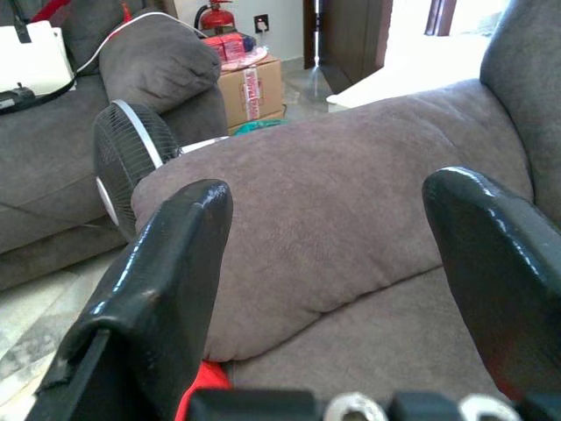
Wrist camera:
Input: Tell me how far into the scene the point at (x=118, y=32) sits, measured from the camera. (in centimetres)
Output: 106.9 cm
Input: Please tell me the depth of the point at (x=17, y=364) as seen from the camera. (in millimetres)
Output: 880 mm
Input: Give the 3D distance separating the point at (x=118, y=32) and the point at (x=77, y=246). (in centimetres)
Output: 64.7 cm
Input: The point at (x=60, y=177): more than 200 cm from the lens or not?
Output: No
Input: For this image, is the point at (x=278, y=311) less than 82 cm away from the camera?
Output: Yes
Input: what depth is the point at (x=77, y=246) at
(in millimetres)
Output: 962 mm
